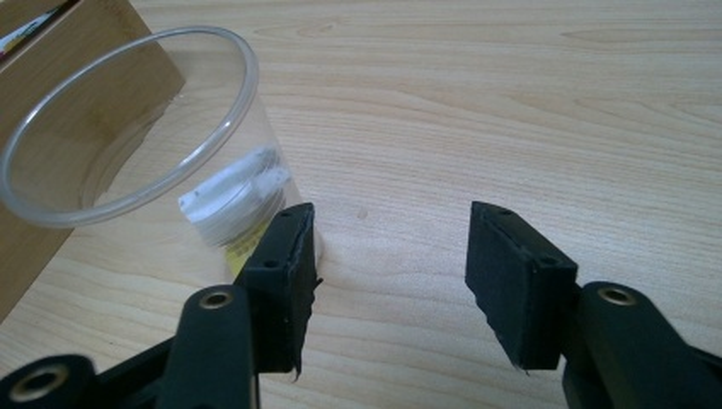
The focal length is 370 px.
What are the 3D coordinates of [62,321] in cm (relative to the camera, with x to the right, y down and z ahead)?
(-14.5, 5.6, 17.8)

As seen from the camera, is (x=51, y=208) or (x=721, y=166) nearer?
(x=51, y=208)

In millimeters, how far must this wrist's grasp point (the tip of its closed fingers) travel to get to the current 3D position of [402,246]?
52

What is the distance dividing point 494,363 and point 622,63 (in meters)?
0.171

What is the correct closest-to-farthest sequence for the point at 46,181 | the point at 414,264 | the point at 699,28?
1. the point at 46,181
2. the point at 414,264
3. the point at 699,28

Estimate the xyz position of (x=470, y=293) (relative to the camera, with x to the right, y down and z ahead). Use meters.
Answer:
(0.044, 0.035, 0.146)

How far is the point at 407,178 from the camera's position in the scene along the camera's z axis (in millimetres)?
183

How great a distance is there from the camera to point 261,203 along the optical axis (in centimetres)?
13.3

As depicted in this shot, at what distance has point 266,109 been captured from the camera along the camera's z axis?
0.233 metres

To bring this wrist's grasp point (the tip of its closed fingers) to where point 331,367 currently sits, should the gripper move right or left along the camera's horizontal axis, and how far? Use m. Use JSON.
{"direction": "left", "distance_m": 0.020}

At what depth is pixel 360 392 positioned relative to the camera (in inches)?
5.29

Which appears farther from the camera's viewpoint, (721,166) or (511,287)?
(721,166)

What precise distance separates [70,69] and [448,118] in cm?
20.6

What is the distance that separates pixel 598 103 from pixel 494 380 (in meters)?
0.144

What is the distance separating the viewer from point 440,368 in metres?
0.133

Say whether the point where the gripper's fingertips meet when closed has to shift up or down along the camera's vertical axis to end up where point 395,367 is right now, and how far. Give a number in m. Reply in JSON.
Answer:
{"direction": "down", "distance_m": 0.052}

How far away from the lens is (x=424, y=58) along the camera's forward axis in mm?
228

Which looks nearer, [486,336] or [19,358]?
[486,336]

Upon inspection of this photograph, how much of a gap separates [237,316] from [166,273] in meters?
0.140

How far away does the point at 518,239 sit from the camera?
8.0cm

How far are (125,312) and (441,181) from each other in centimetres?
16.3

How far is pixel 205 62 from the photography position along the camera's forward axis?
0.120 meters

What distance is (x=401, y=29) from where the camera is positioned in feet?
0.818

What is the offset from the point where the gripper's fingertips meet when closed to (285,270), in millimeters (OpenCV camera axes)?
(-23, 4, -41)

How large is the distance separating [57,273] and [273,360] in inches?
7.38

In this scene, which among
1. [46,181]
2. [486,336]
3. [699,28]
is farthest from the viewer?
[699,28]

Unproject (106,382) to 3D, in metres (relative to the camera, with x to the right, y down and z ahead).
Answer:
(-0.040, 0.028, 0.058)
